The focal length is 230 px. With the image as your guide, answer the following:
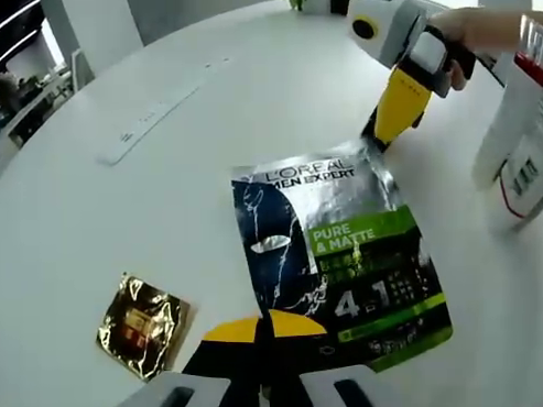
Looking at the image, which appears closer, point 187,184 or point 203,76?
point 187,184

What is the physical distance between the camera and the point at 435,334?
0.316 ft

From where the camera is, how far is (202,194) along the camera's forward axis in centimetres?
17.7

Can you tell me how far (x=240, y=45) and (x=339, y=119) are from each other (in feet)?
1.122

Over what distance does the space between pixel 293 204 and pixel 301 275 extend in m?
0.048

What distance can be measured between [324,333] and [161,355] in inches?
3.94

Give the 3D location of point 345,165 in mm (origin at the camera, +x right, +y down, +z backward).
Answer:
(56, -29, -168)

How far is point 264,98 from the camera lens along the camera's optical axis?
0.252 metres

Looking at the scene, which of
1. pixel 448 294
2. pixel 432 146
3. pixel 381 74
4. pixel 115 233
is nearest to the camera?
pixel 448 294

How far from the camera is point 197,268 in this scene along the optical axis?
14.1 centimetres

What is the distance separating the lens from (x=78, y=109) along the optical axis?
0.382 meters

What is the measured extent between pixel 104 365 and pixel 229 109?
273 mm

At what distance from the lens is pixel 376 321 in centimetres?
10.5

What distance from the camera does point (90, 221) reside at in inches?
6.83

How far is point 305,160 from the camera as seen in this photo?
0.575ft

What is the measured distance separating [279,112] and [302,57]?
7.15 inches

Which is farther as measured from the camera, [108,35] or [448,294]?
[108,35]

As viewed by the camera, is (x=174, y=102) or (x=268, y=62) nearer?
(x=174, y=102)

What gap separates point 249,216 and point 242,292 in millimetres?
49

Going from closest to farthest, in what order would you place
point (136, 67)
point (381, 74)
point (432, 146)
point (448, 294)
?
point (448, 294) < point (432, 146) < point (381, 74) < point (136, 67)

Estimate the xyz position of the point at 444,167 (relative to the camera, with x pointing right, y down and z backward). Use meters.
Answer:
(0.160, -0.033, -0.170)

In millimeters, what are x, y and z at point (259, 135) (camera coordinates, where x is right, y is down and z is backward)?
(-11, -63, -211)

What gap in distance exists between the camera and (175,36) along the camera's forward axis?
64.2 centimetres
